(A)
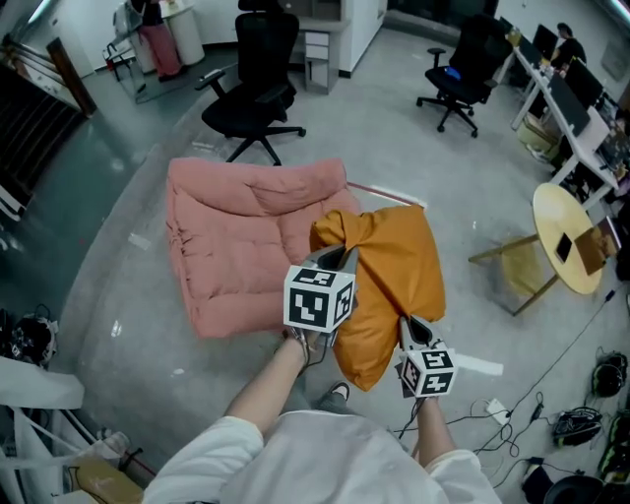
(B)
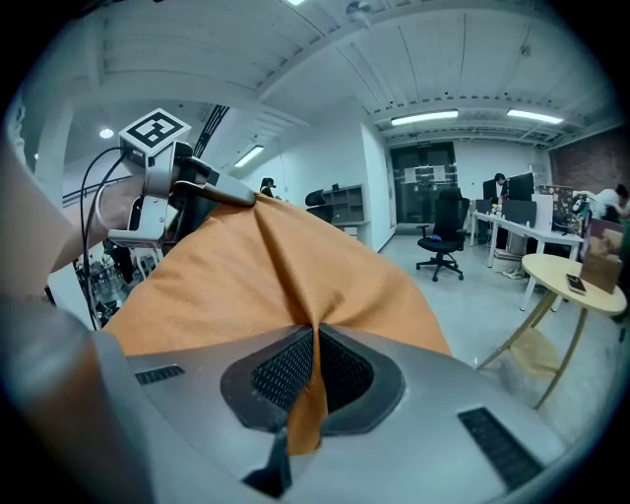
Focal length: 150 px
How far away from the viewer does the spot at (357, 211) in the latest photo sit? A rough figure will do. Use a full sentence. The spot at (357, 211) in the latest photo lies at roughly 232 centimetres from the camera.
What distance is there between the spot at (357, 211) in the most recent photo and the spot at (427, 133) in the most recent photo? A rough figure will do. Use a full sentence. The spot at (427, 133) in the most recent photo lies at a distance from the spot at (357, 211) in the most recent photo of about 311 centimetres.
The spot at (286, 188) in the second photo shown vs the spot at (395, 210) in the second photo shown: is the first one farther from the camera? no
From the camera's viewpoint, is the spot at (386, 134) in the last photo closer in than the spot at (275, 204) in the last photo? no
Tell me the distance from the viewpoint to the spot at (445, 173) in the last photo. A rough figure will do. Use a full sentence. Judging by eye, the spot at (445, 173) in the last photo is 305 centimetres from the camera.
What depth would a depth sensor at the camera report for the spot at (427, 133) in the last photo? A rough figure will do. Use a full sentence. Judging by eye, the spot at (427, 133) in the last photo is 259 centimetres from the camera.
